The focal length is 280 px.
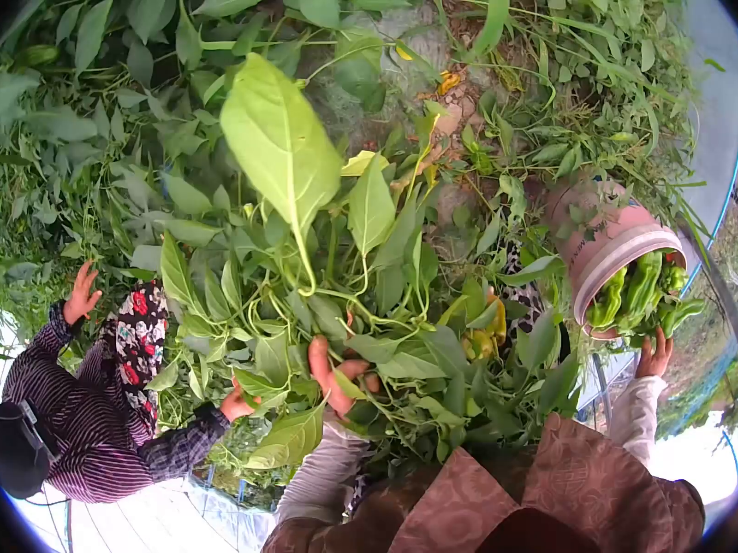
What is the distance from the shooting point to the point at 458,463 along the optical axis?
0.124 metres

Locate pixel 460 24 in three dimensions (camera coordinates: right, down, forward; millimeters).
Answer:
(187, -510, 382)

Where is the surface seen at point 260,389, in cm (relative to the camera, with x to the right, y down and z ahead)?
(-11.9, 12.6, 28.0)

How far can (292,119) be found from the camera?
0.147 m

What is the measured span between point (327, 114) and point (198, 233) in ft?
1.260

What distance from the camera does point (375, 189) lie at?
0.230 meters

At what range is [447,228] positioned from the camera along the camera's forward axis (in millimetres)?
771

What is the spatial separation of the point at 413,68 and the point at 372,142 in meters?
0.200

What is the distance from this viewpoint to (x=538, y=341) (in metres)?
0.263

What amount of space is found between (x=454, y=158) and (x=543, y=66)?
0.306 meters

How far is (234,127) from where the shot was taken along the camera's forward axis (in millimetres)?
135

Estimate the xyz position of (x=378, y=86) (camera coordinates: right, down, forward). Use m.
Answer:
(0.018, -0.368, 0.463)

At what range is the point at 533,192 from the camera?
66.5 centimetres

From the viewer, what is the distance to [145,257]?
11.91 inches

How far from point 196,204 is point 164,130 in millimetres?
182

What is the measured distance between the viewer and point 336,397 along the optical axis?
0.963ft

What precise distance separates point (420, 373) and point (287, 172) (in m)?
0.200

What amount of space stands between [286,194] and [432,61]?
511mm
